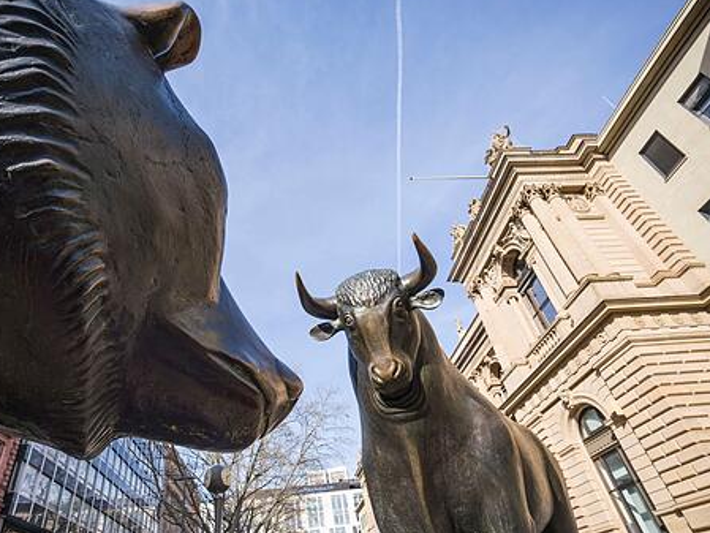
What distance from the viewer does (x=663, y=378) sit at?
14482 millimetres

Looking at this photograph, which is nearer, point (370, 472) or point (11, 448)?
point (370, 472)

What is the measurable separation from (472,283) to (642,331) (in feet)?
32.8

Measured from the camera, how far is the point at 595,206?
20.9 meters

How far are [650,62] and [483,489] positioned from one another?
2139 centimetres

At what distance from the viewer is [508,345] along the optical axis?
2192 cm

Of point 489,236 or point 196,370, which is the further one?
point 489,236

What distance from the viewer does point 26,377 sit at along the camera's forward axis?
0.56 m

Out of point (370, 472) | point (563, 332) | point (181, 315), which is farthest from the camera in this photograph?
point (563, 332)

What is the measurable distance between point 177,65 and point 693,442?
51.5 feet

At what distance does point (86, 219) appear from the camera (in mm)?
551

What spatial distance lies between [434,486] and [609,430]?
1541cm

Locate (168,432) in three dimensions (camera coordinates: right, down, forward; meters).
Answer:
(-0.33, 0.29, 0.79)

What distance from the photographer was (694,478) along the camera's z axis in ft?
42.5

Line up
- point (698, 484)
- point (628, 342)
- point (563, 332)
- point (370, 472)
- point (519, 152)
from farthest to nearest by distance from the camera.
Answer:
point (519, 152) → point (563, 332) → point (628, 342) → point (698, 484) → point (370, 472)

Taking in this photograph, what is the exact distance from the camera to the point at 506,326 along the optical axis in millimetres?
22182

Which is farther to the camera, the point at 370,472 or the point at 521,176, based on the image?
the point at 521,176

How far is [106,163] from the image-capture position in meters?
0.62

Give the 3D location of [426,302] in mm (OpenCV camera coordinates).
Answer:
(400, 223, 3029)

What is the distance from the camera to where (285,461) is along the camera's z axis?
61.7 feet

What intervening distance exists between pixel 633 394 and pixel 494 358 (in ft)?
36.3

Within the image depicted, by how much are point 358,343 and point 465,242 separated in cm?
2311

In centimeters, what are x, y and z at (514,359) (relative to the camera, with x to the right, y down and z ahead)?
(641, 392, 2142)
